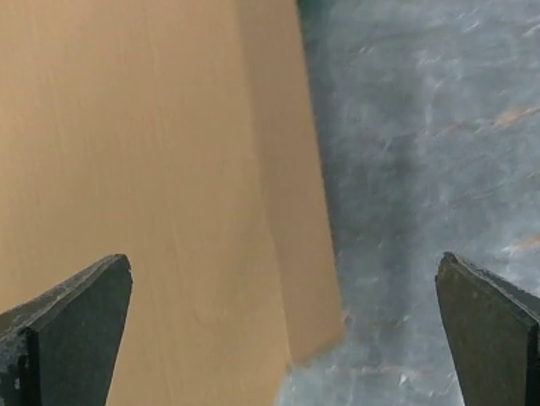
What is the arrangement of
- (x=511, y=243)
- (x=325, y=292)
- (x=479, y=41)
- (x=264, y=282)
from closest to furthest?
(x=264, y=282)
(x=325, y=292)
(x=511, y=243)
(x=479, y=41)

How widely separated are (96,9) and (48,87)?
45mm

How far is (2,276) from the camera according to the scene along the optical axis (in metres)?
0.227

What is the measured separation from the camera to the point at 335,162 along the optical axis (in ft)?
1.508

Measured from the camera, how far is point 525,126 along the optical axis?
1.374 feet

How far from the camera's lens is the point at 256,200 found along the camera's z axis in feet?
0.982

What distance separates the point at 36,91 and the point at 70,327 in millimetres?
158

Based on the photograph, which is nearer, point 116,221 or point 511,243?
point 116,221

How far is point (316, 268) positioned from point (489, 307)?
229mm

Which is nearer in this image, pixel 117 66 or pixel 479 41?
pixel 117 66

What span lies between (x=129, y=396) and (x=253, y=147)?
0.141 m

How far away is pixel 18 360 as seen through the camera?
90 millimetres

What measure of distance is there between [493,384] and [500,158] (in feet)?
1.137

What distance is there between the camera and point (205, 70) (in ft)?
0.936

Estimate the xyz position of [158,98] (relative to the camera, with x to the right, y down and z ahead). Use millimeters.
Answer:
(-54, -51, 269)

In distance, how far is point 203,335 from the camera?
0.912 feet

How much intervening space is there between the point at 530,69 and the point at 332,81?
6.34 inches

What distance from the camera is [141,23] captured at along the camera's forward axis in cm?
26.7

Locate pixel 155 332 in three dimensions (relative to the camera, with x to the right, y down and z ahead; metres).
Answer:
(-0.054, 0.061, 0.261)

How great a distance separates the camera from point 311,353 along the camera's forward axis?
13.09 inches

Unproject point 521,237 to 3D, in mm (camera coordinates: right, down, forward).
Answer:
(190, 26, 405)

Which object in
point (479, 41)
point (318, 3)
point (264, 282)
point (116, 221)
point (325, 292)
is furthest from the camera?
point (318, 3)

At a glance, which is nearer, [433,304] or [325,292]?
[325,292]
